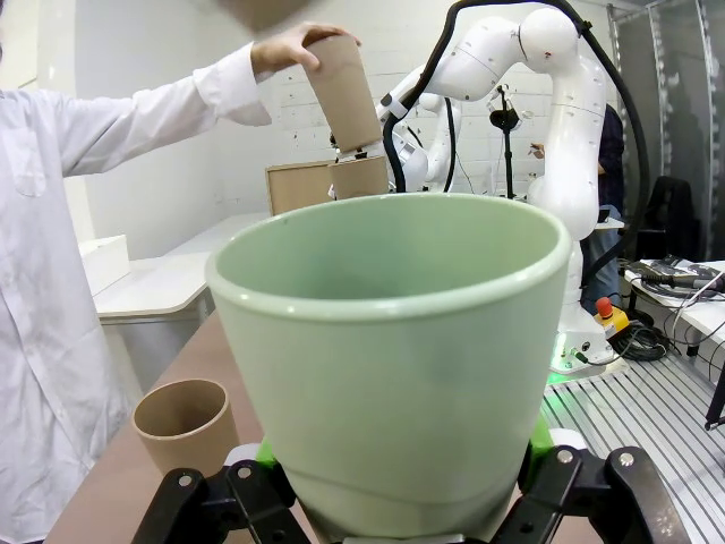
Q: Let me know the depth of the surface at column 682, row 67. Use metres. Roughly is fine.
A: 2.1 m
Q: The surface at column 486, row 186 is how far from the camera? Use metres. Roughly is fine.
A: 2.9 m
Q: As seen in the photo, which lies farther from the camera: the surface at column 568, row 494 or the surface at column 683, row 313?
A: the surface at column 683, row 313
Q: Give me the direct distance from the surface at column 486, row 186 to the surface at column 651, row 126. Use metres. Roughly is fine.
A: 1.6 m
Q: Measure how far the surface at column 465, row 256 and the surface at column 682, row 67 are from each other. Use metres. Roughly is fine.
A: 3.5 m
Q: How much is the distance from the surface at column 683, row 313 to the surface at column 568, row 494? Use metres. Roughly is fine.
A: 1.0 m
Q: Which is farther out, the surface at column 465, row 256 or the surface at column 194, row 217?
A: the surface at column 194, row 217
